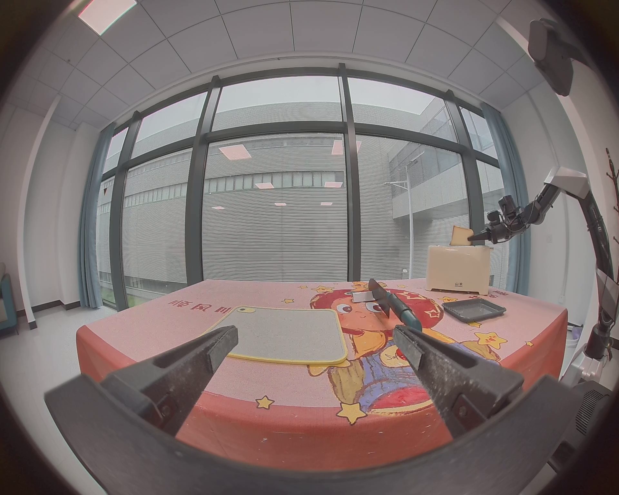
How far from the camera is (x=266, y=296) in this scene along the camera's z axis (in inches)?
20.98

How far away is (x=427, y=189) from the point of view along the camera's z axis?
1.39 meters

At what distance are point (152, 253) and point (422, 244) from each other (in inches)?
112.17

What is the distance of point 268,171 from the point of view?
4.824 feet

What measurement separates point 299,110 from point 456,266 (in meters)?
1.82

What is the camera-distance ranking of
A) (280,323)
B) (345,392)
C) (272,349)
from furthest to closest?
(280,323), (272,349), (345,392)

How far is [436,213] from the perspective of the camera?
1.40m

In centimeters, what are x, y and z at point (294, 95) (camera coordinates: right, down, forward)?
(-14.4, -160.4, 141.3)

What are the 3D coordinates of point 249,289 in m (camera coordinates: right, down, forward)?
(-0.219, 0.160, 0.601)

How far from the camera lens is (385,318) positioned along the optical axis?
353 mm

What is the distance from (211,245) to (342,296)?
144.7 centimetres

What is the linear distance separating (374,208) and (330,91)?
136.2 cm

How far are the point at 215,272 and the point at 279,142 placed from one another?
1.40 meters

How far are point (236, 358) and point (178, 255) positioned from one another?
1.75m

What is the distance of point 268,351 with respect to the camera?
237mm

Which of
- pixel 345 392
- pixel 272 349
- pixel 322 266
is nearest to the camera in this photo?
pixel 345 392

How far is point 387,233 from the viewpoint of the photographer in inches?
56.38

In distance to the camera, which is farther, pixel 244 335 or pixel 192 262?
pixel 192 262

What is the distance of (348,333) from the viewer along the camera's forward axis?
29.8 centimetres

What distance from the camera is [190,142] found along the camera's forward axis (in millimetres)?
1401

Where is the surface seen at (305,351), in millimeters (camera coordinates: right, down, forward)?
(-4, 166, 241)

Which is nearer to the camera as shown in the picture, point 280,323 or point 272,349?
point 272,349
